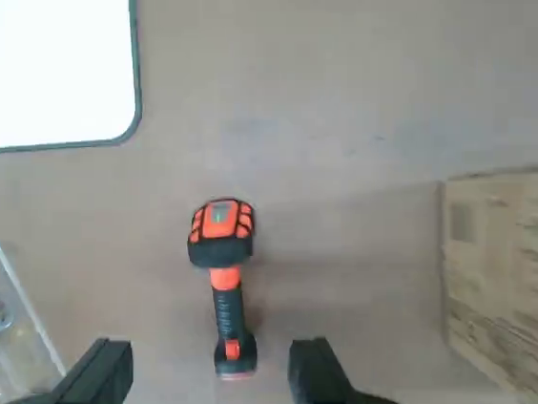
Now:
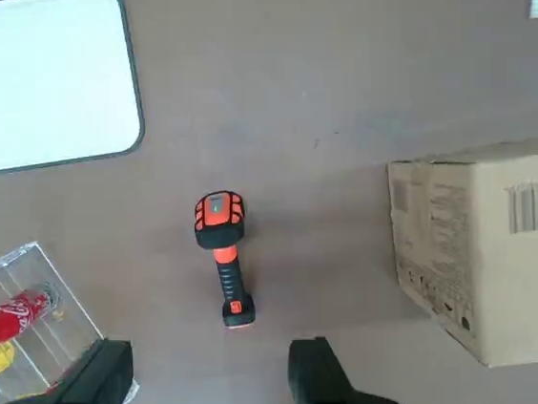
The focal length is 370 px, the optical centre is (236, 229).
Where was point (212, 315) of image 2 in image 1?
[201, 361]
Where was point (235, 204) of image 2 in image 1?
[243, 216]
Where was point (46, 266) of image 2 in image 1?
[3, 275]
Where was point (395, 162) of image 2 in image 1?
[456, 179]
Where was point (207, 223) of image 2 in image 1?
[205, 234]
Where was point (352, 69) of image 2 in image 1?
[404, 62]
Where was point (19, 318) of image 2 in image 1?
out of view
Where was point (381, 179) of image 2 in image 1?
[432, 201]
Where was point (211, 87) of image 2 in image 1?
[227, 71]
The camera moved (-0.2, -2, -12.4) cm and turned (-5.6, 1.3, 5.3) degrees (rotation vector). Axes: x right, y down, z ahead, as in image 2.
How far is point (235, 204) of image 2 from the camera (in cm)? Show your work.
In image 1: (243, 216)
Lens distortion: small
Corrected for the turn = (243, 216) rotated by (5.6, -1.3, -5.3) degrees = (232, 179)
Parallax in y = 179 - 204 = -25 px
Pixels from centre = 179 - 229 = -50 px
Depth = (focal length * move down - pixels from centre * move ahead) / parallax = (370 * (-2) - (-50) * (-12.4)) / (-25) = (-740 - 620) / (-25) = -1360 / (-25) = 54.4 cm
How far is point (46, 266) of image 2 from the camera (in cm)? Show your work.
In image 1: (3, 275)
Lens distortion: small
Corrected for the turn = (3, 275) rotated by (5.6, -1.3, -5.3) degrees = (-3, 261)
Parallax in x = -3 - 46 = -49 px
Pixels from centre = -3 - 236 = -239 px
Depth = (focal length * move right - pixels from centre * move ahead) / parallax = (370 * (-0.2) - (-239) * (-12.4)) / (-49) = (-74 - 2963.6) / (-49) = -3037.6 / (-49) = 62.0 cm
